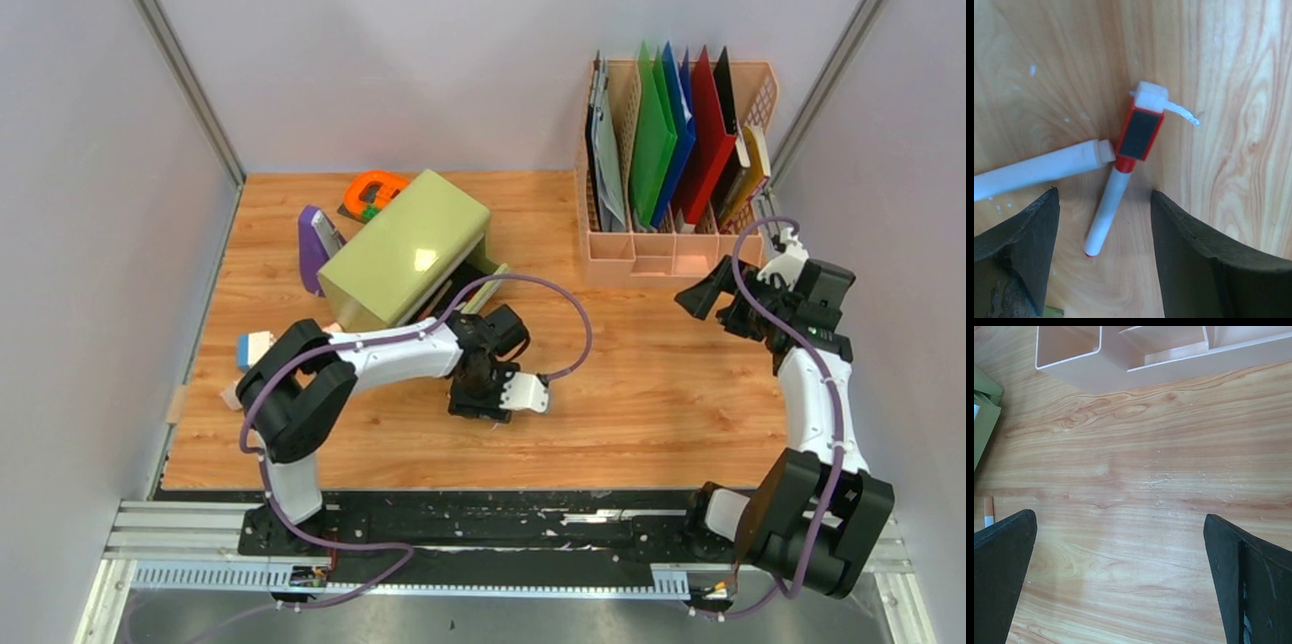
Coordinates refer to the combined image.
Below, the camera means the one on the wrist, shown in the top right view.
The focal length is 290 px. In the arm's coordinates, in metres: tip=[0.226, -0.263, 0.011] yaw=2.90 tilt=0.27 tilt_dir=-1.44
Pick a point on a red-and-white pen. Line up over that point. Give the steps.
Red-and-white pen: pixel (1121, 173)
Spot straight below the gripper: (1105, 195)
Gap right in the image ≈ 0.008 m
Gap up in the image ≈ 0.021 m
Image right, in the arm's axes = (cos(yaw), sin(yaw)) = (cos(2.90), sin(2.90)) = (-0.971, 0.239)
Image up, in the arm's axes = (-sin(yaw), cos(yaw)) = (-0.239, -0.971)
Move = gap right × image right + gap up × image up = 0.008 × (-0.971, 0.239) + 0.021 × (-0.239, -0.971) = (-0.013, -0.018) m
Target = tip + move = (0.226, -0.263) + (-0.013, -0.018) = (0.213, -0.281) m
Distance to move = √((-0.013)² + (-0.018)²) = 0.022 m
Lined up to begin with (within 0.02 m)? 0.022 ≥ 0.02, so no
